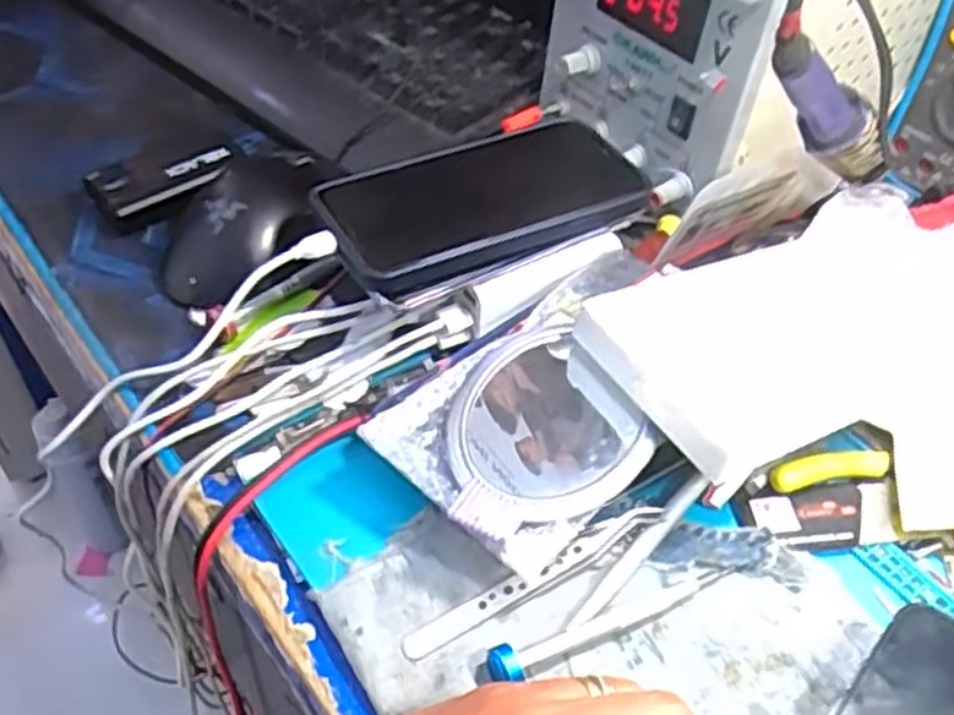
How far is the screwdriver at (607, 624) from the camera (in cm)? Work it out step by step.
Opposite edges: (480, 665), (731, 572)
Actual size across the view ≈ 10.4 cm
Apparent size = √((731 - 480)² + (665 - 572)²) = 268 px
Focal length ≈ 880 px
Depth = focal length × actual size / apparent size = 880 × 10.4 / 268 = 34.1 cm
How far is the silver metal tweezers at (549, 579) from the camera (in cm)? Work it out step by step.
Opposite edges: (404, 656), (654, 507)
Actual size across the view ≈ 11.5 cm
Apparent size = √((654 - 404)² + (656 - 507)²) = 291 px
Depth = focal length × actual size / apparent size = 880 × 11.5 / 291 = 34.8 cm
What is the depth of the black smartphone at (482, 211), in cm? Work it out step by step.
Opposite edges: (339, 252), (625, 157)
Actual size across the view ≈ 15.2 cm
Apparent size = √((625 - 339)² + (252 - 157)²) = 301 px
Depth = focal length × actual size / apparent size = 880 × 15.2 / 301 = 44.4 cm
